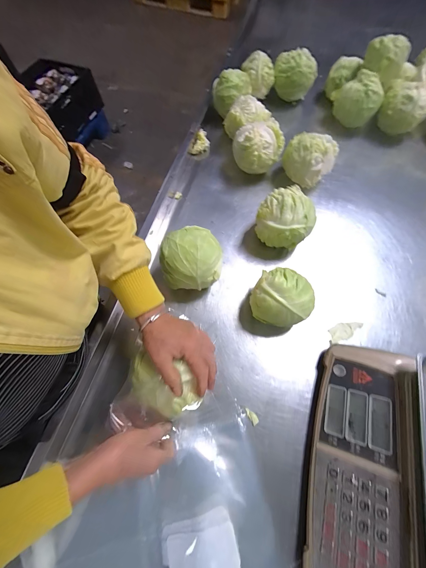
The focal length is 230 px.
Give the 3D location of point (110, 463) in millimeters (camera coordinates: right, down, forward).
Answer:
(-129, 226, 299)

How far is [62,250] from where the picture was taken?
0.698 feet

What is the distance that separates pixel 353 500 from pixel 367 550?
4.5 centimetres

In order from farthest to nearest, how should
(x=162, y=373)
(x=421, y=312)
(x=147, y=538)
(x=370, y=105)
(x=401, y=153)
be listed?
1. (x=401, y=153)
2. (x=370, y=105)
3. (x=421, y=312)
4. (x=147, y=538)
5. (x=162, y=373)

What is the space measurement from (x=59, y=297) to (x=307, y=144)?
541 mm

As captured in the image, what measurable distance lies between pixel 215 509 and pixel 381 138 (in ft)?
3.111

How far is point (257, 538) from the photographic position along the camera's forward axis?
338 millimetres

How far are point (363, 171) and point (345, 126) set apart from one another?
0.142 m

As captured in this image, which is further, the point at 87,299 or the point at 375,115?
the point at 375,115

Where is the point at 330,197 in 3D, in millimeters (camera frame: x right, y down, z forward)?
(290, -213, 572)

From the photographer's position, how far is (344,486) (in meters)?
0.335

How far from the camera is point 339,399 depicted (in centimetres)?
38.3

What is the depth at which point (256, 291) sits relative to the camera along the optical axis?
41.5 cm

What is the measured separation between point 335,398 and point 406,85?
2.503 ft

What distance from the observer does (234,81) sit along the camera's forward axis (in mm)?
573

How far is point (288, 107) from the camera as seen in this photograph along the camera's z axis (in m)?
0.690

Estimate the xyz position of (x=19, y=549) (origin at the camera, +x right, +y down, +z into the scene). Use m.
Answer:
(-0.187, 0.256, 0.231)

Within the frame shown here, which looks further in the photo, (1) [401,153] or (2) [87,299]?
(1) [401,153]

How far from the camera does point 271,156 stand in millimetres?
524

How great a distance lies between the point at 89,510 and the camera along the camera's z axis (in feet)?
1.182

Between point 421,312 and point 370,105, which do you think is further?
point 370,105

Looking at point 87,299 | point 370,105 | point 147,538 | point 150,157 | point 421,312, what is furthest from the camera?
point 150,157

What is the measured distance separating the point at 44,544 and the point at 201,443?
254 mm
